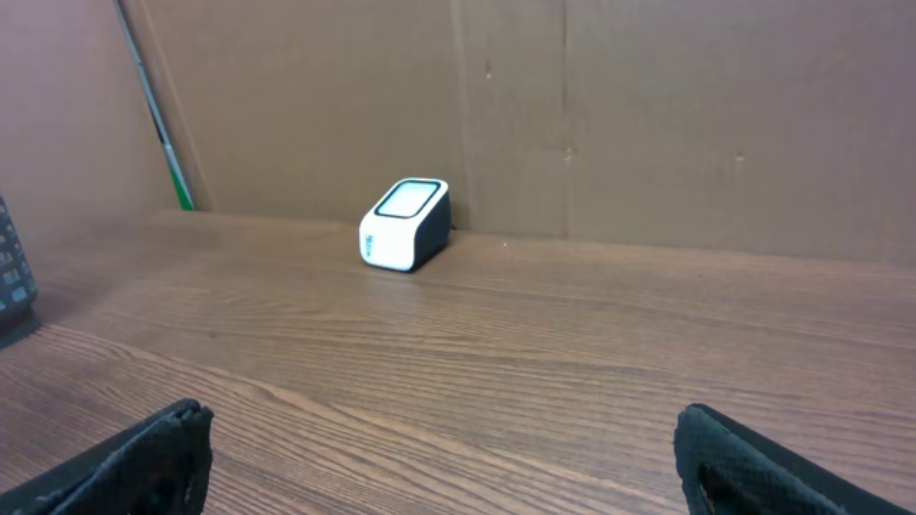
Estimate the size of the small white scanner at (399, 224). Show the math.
True size ~ 12.3 cm
Opposite edges: (361, 224), (451, 224)
Size in the image = 451 - 361 = 90 px
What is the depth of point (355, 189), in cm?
78.4
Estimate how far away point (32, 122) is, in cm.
83.8
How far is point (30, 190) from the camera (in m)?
0.85
